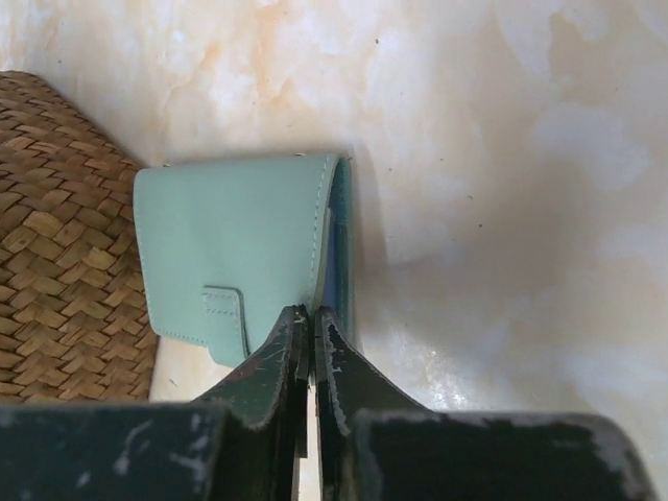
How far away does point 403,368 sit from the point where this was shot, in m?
~0.151 m.
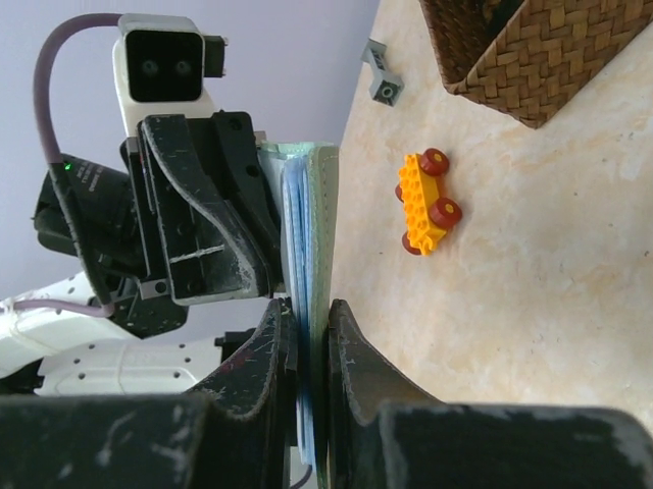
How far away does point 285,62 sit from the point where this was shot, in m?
~0.761 m.
